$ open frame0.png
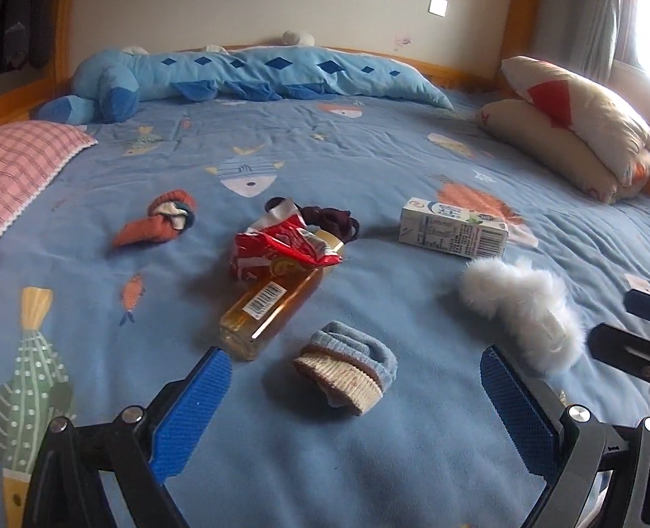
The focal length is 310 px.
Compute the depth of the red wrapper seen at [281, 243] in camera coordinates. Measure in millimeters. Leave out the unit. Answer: 194
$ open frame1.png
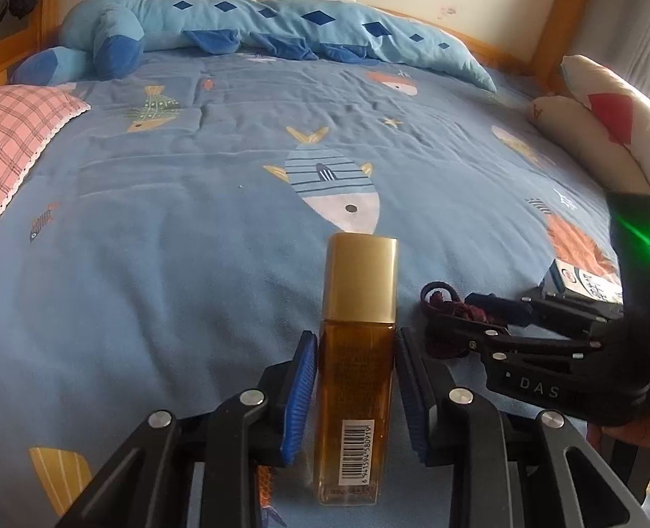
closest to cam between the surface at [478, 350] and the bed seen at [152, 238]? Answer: surface at [478, 350]
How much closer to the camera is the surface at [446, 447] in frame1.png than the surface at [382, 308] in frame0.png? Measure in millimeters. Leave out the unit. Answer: 172
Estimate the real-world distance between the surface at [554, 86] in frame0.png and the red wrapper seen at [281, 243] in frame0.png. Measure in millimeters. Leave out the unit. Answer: 899
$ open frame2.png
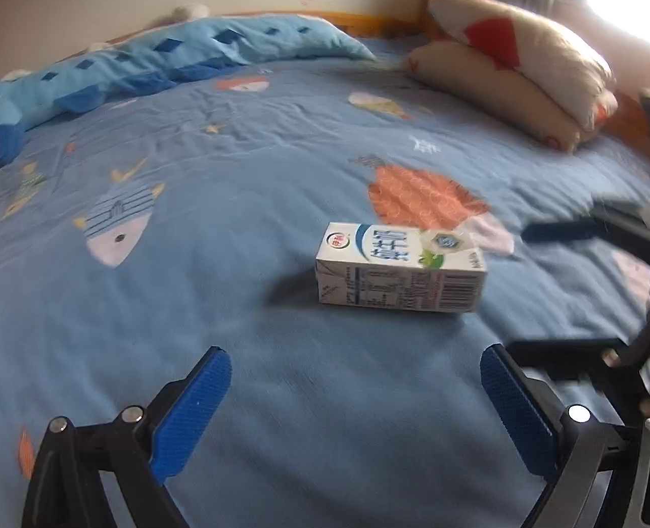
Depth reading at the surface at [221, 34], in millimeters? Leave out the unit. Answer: 660
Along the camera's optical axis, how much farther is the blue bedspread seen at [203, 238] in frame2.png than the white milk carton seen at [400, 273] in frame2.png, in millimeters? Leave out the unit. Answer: 70
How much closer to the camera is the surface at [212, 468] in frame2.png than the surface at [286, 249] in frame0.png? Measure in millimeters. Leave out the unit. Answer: 61
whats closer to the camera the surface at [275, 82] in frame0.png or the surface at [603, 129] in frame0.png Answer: surface at [603, 129] in frame0.png
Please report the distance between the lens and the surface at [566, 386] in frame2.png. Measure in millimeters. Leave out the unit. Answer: 164
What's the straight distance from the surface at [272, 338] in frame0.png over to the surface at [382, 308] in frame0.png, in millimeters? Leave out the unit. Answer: 87
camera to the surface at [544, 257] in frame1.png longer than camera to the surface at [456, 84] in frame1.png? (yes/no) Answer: no
